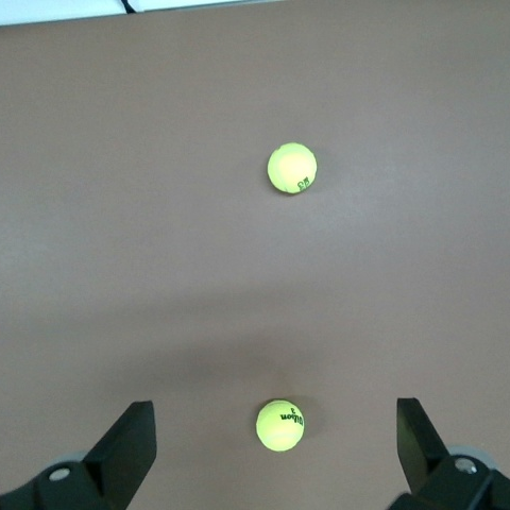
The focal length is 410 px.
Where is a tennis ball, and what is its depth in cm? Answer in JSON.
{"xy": [281, 424], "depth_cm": 55.4}
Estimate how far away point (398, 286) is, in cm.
61.2
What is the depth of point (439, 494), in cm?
9.4
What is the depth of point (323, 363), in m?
0.61
